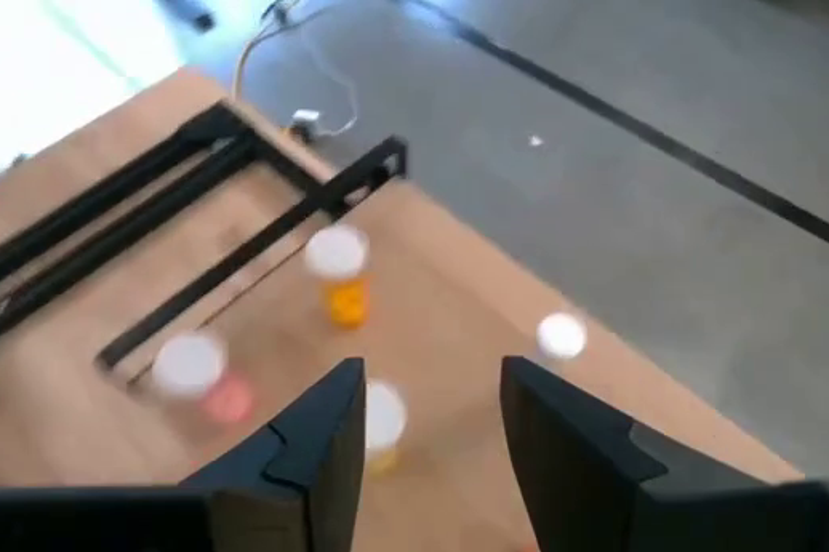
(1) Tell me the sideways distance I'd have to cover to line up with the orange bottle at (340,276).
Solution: 3.4 centimeters to the left, more or less.
